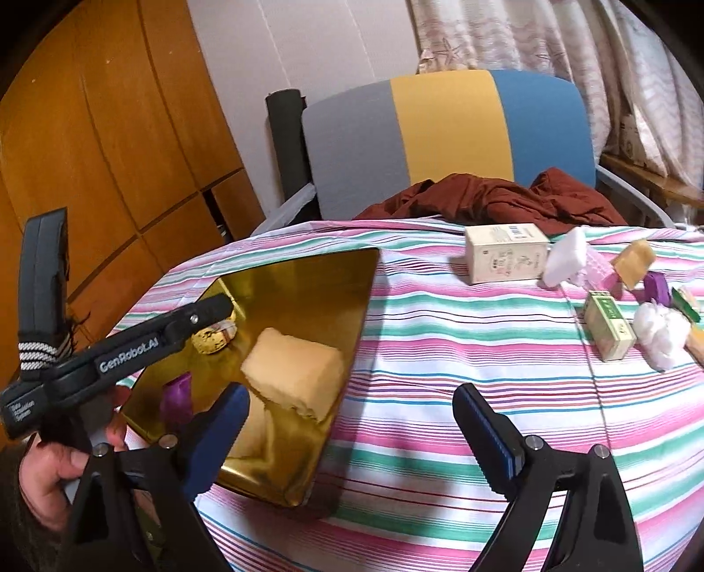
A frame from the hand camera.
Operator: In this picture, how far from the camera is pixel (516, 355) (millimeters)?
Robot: Pixel (516, 355) sits 210 mm from the camera.
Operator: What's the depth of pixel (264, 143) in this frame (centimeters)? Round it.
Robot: Measured from the camera, pixel (264, 143) is 119 cm away.
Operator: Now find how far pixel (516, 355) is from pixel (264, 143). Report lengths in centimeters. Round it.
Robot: The segment joining pixel (264, 143) and pixel (516, 355) has a length of 147 cm.
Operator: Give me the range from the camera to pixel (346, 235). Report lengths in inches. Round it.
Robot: The depth of pixel (346, 235) is 19 in.
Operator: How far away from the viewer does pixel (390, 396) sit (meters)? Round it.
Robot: In this image, the depth of pixel (390, 396) is roughly 0.22 m.
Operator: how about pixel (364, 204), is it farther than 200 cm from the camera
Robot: No
